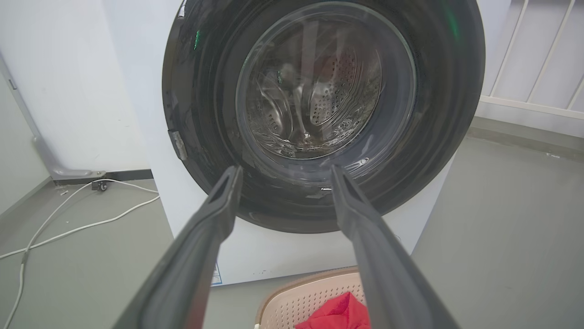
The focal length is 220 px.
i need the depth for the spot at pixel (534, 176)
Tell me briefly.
The spot at pixel (534, 176) sits 1.030 m from the camera.
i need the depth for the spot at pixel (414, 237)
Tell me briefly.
The spot at pixel (414, 237) sits 0.611 m from the camera.
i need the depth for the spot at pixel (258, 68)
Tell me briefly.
The spot at pixel (258, 68) sits 0.355 m from the camera.
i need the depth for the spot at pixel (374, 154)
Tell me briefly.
The spot at pixel (374, 154) sits 0.450 m from the camera.
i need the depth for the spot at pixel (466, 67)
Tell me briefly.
The spot at pixel (466, 67) sits 0.336 m from the camera.
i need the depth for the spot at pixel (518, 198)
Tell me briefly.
The spot at pixel (518, 198) sits 0.903 m from the camera.
